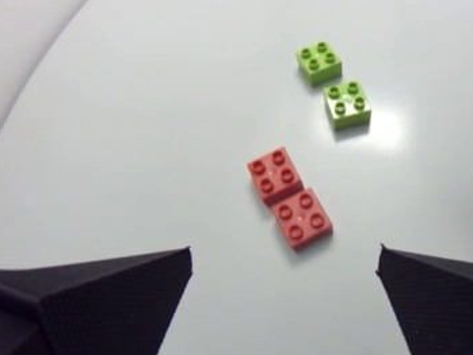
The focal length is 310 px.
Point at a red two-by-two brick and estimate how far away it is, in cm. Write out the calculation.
Position in the image: (277, 180)
Endpoints: (264, 156), (284, 196)
Apparent size = sqrt((284 - 264)**2 + (196 - 156)**2) = 45 px
Physical size ~ 3.3 cm
Depth = focal length * physical size / apparent size = 310 * 3.3 / 45 = 22.7 cm
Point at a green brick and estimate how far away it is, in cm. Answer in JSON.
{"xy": [319, 61], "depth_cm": 25.1}
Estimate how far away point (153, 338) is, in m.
0.078
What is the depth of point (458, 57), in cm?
25.4
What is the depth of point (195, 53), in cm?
31.7
